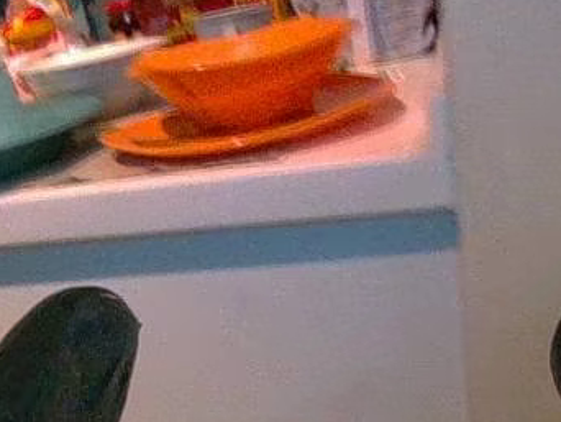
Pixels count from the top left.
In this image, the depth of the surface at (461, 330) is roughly 43 cm.
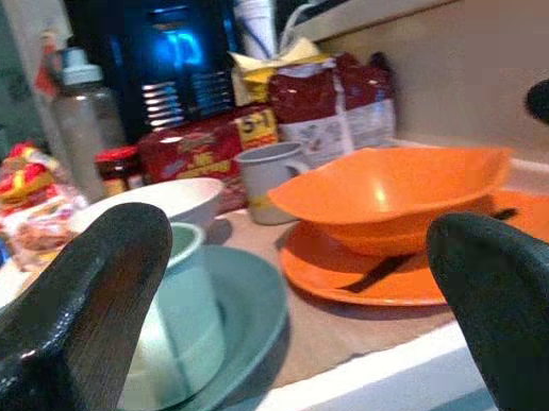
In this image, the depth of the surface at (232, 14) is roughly 73 cm.
